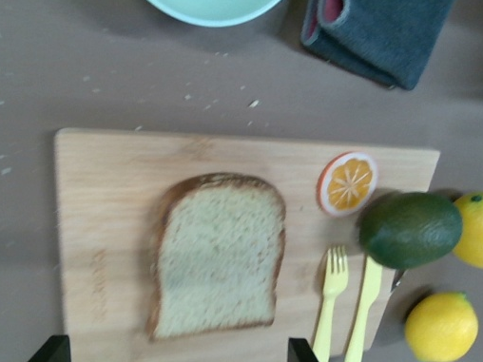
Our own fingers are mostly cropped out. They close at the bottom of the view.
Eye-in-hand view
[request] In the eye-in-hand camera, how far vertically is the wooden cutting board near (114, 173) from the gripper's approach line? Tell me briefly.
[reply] Estimate: 76 millimetres up.
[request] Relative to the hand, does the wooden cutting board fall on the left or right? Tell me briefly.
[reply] Left.
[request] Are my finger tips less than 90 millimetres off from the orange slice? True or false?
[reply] false
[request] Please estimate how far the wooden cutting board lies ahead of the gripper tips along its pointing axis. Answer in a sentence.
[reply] The wooden cutting board is 104 millimetres ahead.
